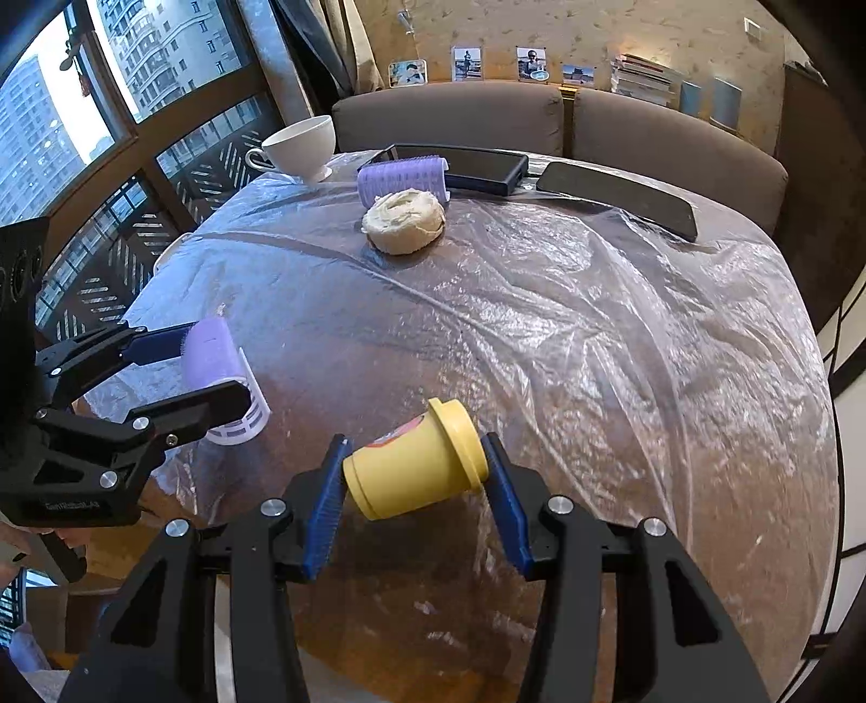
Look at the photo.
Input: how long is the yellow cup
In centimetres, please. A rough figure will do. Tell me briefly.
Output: The longest measurement of the yellow cup is around 4 cm.
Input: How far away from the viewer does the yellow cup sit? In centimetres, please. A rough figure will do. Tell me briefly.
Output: The yellow cup lies at roughly 10 cm from the camera.
